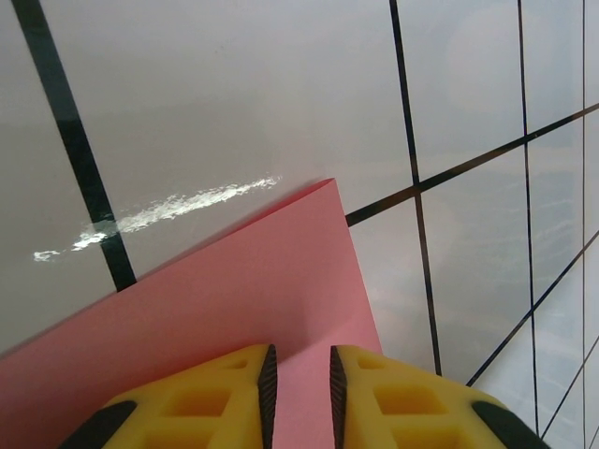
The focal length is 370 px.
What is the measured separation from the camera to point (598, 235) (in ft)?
0.974

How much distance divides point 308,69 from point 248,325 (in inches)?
2.64

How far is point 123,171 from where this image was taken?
0.232 ft

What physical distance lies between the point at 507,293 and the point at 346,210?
5.12 inches

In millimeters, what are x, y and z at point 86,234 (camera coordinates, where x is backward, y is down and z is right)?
(-68, 1, -39)

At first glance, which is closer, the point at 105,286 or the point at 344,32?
the point at 105,286

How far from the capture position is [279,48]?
0.091 meters

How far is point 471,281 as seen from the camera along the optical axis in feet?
0.538

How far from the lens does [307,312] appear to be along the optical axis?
101 mm

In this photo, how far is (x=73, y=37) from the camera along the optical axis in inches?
2.52

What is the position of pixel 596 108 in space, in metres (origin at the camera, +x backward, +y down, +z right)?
(-0.266, -0.086, 0.216)

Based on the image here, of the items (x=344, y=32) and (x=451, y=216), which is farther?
(x=451, y=216)

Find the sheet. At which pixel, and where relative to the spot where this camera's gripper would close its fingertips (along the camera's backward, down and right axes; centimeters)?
(243, 281), offset (0.6, -2.1, -1.4)

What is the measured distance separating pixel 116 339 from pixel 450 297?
12.9 cm

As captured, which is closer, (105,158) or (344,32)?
(105,158)

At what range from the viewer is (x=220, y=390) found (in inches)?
2.72

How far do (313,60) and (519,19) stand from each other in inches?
5.50

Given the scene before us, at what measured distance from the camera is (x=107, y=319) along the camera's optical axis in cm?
7.1
